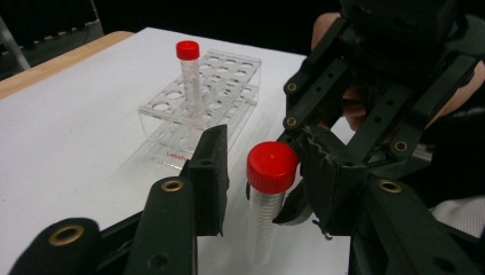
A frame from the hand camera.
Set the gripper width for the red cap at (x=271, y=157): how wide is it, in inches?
Best guess: 0.8 in.
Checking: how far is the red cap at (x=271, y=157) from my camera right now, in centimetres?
Roughly 10.2 cm from the viewpoint.
